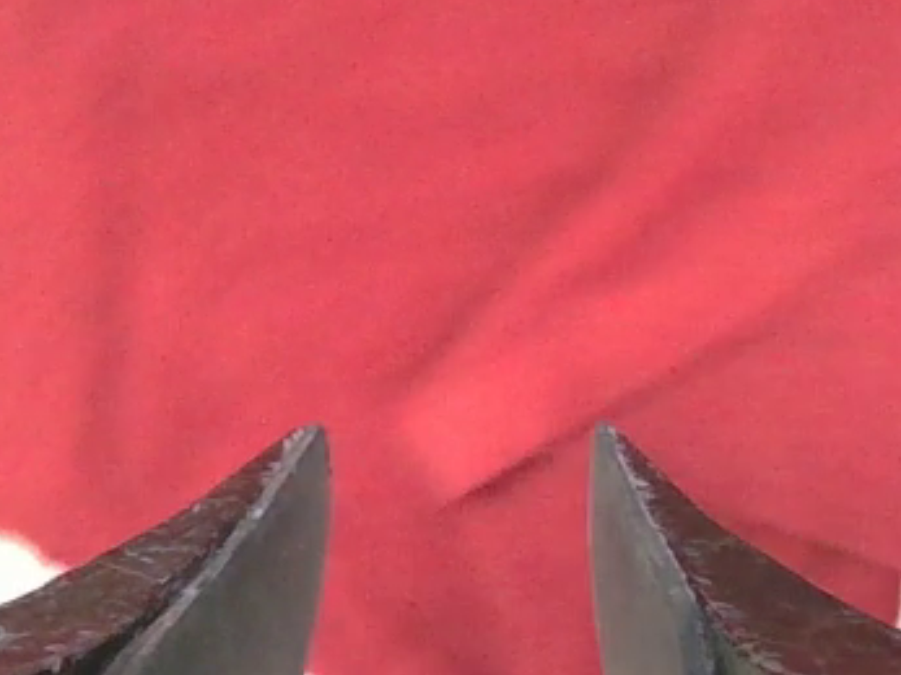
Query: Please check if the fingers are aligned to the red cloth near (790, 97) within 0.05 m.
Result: nope
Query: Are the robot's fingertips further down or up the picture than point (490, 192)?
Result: down
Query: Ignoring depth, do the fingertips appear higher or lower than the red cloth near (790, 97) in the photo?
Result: lower
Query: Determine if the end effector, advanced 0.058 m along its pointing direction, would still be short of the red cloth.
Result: yep
